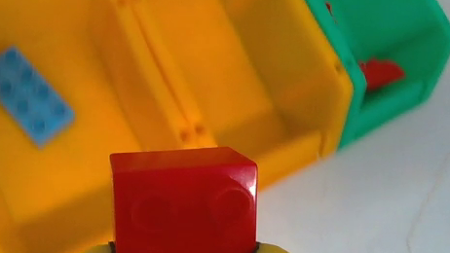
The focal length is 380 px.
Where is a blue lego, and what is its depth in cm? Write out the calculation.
Position in the image: (36, 107)
Opposite edges: (7, 110), (43, 79)
Span in pixels = sqrt((43 - 7)^2 + (110 - 79)^2) = 48 px
Actual span ≈ 3.1 cm
Distance from the camera = focal length * actual span / span in pixels = 380 * 3.1 / 48 = 24.5 cm
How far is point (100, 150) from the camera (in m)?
0.275
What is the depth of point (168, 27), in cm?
31.3
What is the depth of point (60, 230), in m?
0.254
